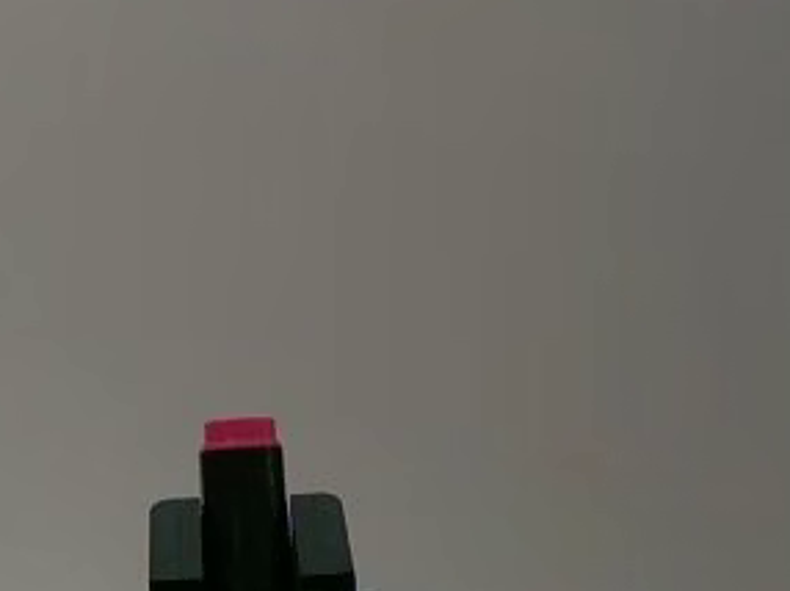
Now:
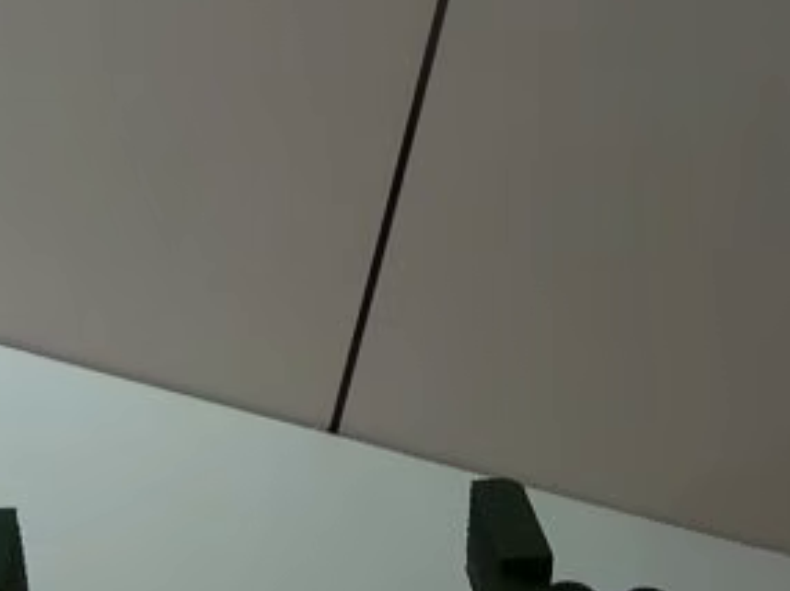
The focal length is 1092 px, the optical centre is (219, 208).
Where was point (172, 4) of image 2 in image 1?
[678, 383]
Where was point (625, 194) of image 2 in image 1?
out of view
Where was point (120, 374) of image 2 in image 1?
out of view
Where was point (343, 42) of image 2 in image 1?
out of view
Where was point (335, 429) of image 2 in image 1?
out of view
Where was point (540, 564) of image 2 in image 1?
on the gripper
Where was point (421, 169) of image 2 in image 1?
out of view
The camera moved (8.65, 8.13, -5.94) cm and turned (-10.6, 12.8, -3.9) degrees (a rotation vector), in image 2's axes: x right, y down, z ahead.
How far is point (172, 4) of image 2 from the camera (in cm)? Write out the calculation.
Match in image 1: (678, 383)
Lens distortion: small
Corrected for the turn = (678, 383) rotated by (10.6, -12.8, 3.9) degrees = (402, 195)
Parallax in x = 402 - 172 = 230 px
Pixels from centre = 402 - 219 = 183 px
Depth = (focal length · move right - pixels from centre · move ahead) / parallax = (1092 · 8.65 - 183 · (-5.94)) / 230 = (9445.8 - (-1087.02)) / 230 = 10532.82 / 230 = 45.8 cm
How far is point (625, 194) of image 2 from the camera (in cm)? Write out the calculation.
Match in image 1: out of view, so can't triangulate
Depth ≈ 44.3 cm
